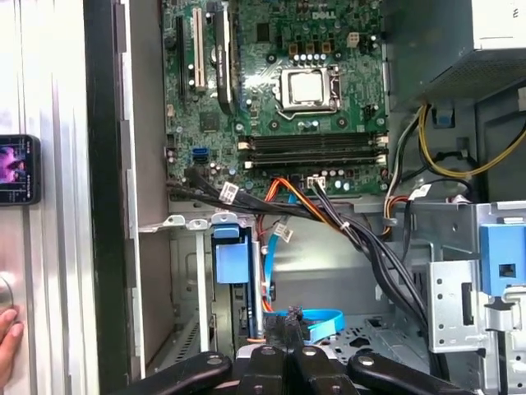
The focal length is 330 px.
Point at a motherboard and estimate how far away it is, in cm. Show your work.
Pixel: (274, 81)
Endpoints: (166, 98), (384, 98)
Apparent size = 384 - 166 = 218 px
Real size: about 24.3 cm
Distance = focal length * real size / apparent size = 330 * 24.3 / 218 = 36.8 cm
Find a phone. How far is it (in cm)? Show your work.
Pixel: (20, 168)
Endpoints: (20, 134), (20, 204)
Apparent size = 204 - 134 = 70 px
Real size: about 7.9 cm
Distance = focal length * real size / apparent size = 330 * 7.9 / 70 = 37.2 cm
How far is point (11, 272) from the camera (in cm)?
37.6
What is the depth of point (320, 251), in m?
0.378
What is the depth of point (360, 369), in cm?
10.5
